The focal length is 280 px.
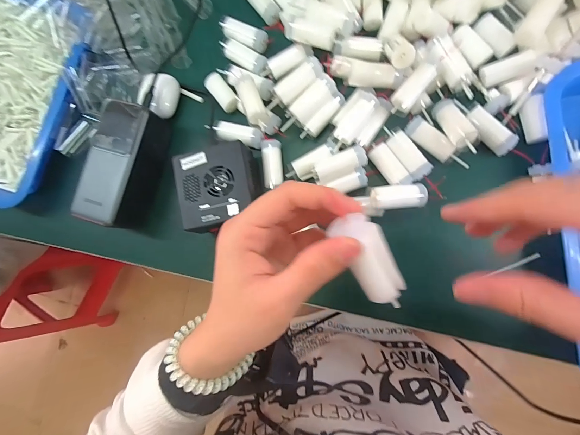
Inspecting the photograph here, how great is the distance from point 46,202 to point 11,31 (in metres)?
0.217

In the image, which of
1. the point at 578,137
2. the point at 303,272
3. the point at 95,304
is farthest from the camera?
the point at 95,304

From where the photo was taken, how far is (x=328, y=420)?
0.886 feet

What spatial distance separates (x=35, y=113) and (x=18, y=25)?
0.109 m

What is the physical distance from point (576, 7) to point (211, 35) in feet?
1.216

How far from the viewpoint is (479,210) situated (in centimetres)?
14.2

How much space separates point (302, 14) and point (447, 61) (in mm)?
147

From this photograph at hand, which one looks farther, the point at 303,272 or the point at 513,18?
the point at 513,18

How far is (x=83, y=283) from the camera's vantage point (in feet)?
3.991

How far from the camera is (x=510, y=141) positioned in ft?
0.845

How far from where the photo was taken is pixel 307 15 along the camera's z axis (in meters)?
0.281

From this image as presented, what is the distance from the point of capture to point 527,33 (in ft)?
0.828

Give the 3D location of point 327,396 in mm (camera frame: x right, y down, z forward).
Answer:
(41, 197, 310)

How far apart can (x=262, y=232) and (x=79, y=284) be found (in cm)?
141.0

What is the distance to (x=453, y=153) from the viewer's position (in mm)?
269

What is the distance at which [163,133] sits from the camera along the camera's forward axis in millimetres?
328

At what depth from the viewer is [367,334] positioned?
46.8cm

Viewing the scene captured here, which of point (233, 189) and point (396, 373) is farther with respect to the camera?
point (396, 373)

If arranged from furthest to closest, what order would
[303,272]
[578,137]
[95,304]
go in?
[95,304], [578,137], [303,272]

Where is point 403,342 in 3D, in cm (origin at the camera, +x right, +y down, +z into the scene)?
(17.4, 19.2, 43.1)

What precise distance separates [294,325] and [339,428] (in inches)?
7.80

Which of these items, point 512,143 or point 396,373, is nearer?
point 512,143

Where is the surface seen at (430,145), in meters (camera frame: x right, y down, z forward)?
(0.137, -0.070, 0.273)
